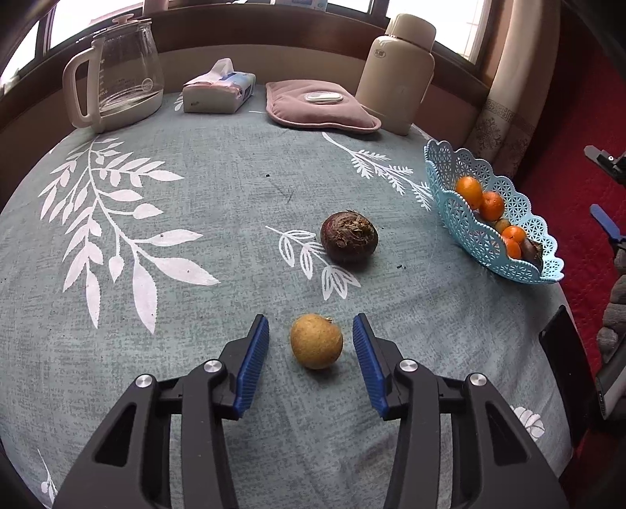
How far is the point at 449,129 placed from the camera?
0.723 metres

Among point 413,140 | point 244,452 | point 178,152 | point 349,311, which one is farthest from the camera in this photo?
point 413,140

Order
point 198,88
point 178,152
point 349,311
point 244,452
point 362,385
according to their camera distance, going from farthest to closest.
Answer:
point 198,88, point 178,152, point 349,311, point 362,385, point 244,452

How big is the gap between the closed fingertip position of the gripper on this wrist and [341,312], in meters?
0.024

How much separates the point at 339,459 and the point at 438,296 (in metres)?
0.134

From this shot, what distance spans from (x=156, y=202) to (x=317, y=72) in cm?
54.7

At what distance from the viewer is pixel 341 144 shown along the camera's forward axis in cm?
28.2

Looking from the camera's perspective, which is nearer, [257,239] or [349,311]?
[349,311]

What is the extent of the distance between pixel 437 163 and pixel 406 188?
0.061m

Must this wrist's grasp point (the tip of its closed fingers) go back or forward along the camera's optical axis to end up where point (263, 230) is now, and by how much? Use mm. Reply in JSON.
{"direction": "forward", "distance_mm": 43}

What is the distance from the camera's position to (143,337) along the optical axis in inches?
4.19

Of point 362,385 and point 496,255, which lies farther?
point 496,255

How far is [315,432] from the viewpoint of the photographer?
0.095 meters

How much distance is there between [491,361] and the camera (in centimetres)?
13.0

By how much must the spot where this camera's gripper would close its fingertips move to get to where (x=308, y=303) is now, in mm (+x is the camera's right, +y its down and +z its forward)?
(-1, -8, 14)

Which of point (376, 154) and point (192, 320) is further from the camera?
point (376, 154)

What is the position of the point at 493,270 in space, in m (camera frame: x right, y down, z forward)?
(0.170, 0.011, 0.177)

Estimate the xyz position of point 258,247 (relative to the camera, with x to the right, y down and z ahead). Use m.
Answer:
(-0.036, -0.008, 0.163)

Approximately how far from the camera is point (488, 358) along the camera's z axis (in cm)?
13.2

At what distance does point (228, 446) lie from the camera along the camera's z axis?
83mm

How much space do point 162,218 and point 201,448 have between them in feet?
0.555

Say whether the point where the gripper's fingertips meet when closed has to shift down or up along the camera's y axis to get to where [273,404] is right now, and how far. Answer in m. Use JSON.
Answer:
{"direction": "down", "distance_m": 0.036}

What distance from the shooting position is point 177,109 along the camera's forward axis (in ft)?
0.999

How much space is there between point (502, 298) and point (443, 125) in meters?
0.815

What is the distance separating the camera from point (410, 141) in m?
0.369

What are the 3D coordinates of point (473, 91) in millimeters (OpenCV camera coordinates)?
(620, -635, 589)

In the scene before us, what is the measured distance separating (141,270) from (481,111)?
3.756 feet
